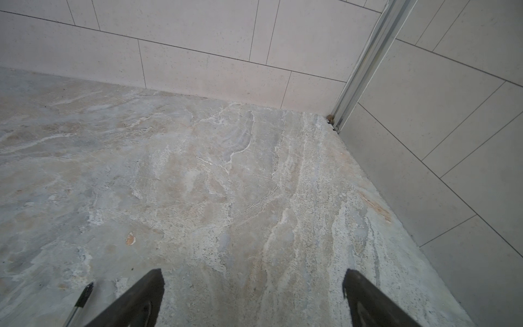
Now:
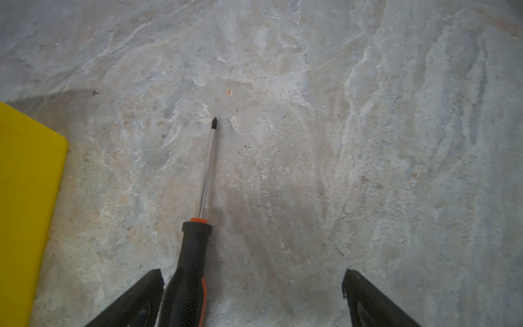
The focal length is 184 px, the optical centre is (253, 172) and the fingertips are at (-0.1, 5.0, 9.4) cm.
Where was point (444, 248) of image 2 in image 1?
out of view
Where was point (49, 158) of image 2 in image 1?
out of view
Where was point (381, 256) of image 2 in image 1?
out of view
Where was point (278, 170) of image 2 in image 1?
out of view
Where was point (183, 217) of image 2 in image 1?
out of view
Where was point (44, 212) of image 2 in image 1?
out of view
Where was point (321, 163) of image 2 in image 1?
out of view
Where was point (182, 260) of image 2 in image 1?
out of view
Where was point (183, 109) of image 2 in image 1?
[50, 258]
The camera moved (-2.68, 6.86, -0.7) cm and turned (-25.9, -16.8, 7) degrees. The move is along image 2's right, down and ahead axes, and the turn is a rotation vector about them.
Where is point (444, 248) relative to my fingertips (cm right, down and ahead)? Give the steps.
Match in image 1: out of view, so can't triangulate
Estimated depth ≈ 14.2 cm
Right of the camera ≈ 14.8 cm
Down from the camera ≈ 5.4 cm
Offset = (right, down, depth) − fingertips = (14.8, 5.4, 14.2) − (-0.1, 5.0, 9.4) = (14.9, 0.4, 4.8) cm
Would closing now pinch that exact spot? no
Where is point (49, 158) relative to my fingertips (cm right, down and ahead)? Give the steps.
Match in image 1: out of view, so can't triangulate
Estimated depth ≈ 18.8 cm
Right of the camera = (x − centre x) × depth / focal length = (49 − 253) × 18.8 / 184 = -20.8 cm
Down from the camera = (y − centre y) × depth / focal length = (158 − 172) × 18.8 / 184 = -1.4 cm
Offset = (right, down, depth) − fingertips = (-20.8, -1.4, 18.8) − (-0.1, 5.0, 9.4) = (-20.7, -6.4, 9.4) cm
Would closing now pinch that exact spot? no
